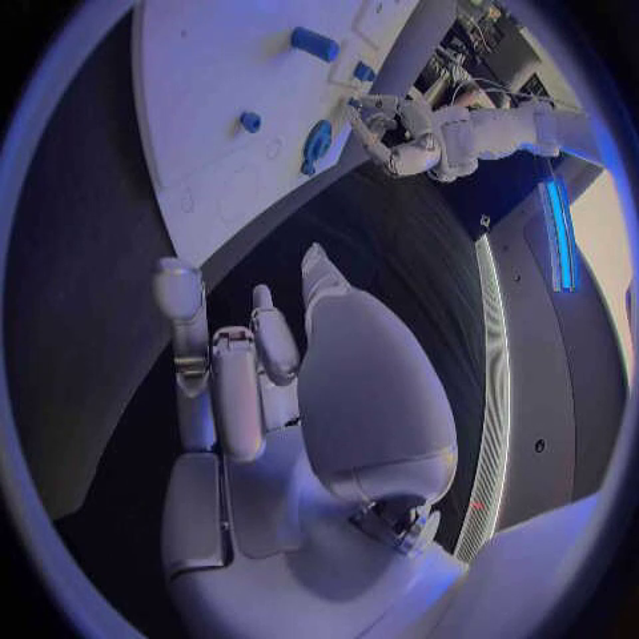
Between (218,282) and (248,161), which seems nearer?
(248,161)

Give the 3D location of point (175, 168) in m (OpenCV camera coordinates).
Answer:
(-0.104, -0.090, 0.091)

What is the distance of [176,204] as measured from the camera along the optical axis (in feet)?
0.374

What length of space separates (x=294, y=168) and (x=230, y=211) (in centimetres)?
12.7

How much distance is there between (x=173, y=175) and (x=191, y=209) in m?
0.041

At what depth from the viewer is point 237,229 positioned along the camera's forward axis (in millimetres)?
227

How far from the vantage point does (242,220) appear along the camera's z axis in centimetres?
22.5

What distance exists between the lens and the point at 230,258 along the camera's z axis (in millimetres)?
274

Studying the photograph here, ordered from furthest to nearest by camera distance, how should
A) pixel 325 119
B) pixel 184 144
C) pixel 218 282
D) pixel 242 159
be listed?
1. pixel 218 282
2. pixel 325 119
3. pixel 242 159
4. pixel 184 144

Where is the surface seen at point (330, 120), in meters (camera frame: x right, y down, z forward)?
(0.026, -0.258, 0.222)

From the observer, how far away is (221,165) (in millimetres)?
132

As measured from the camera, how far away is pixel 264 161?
0.591ft

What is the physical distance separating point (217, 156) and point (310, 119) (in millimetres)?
145

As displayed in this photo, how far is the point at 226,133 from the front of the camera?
111 millimetres

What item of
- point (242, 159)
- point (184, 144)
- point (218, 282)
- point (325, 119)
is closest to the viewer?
point (184, 144)

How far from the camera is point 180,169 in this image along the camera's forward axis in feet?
0.316

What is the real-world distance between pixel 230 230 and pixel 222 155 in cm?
10.0

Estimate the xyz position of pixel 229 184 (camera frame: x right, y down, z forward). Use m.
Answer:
(-0.091, -0.115, 0.159)

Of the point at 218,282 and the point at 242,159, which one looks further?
the point at 218,282

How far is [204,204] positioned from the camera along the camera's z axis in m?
0.145

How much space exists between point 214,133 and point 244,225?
0.137m

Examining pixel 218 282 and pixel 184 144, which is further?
pixel 218 282

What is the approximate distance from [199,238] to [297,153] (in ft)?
0.565
